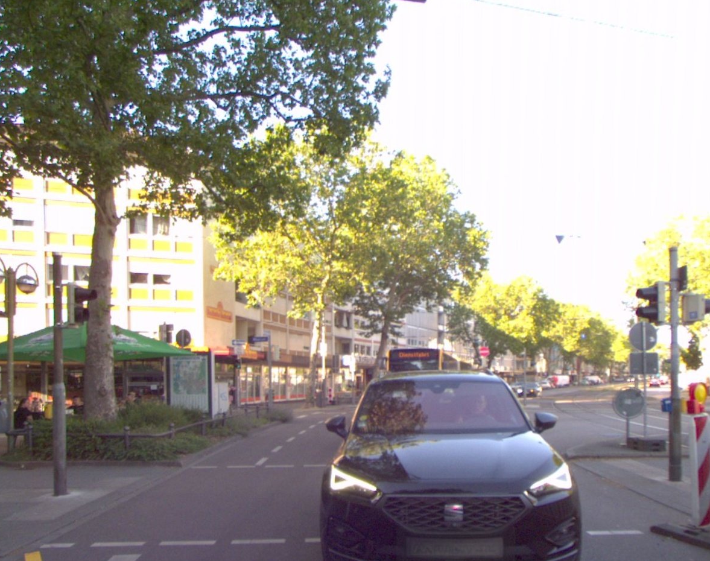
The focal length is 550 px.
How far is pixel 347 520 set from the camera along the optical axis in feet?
11.2

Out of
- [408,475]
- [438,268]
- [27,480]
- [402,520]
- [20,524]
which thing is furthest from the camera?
[438,268]

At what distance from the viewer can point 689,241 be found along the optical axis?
172 feet

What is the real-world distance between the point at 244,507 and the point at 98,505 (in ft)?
6.89

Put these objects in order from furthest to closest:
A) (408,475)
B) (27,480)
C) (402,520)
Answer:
(27,480) > (408,475) > (402,520)

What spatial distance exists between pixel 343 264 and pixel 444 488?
1042 inches

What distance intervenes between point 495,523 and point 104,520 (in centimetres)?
551

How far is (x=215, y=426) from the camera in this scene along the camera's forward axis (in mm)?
14710

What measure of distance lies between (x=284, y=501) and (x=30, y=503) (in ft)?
11.8

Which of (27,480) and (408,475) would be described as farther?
(27,480)

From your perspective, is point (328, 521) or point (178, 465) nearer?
point (328, 521)

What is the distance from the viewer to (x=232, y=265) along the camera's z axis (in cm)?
3061

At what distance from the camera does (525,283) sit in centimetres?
7436

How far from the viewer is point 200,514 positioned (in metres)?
6.69

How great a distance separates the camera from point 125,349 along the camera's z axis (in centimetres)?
1372

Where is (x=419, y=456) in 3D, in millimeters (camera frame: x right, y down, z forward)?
(518, 1404, 4223)

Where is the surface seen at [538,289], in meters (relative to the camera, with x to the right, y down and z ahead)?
(25.60, 1.38, 77.50)

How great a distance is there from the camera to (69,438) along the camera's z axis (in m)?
10.0

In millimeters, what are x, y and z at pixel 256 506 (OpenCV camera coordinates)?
(-1357, 3053, 7076)

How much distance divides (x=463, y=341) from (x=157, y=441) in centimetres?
6840

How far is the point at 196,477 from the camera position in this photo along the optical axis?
9.28m

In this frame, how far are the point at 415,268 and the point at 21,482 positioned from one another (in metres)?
34.9

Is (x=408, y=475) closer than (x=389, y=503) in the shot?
No
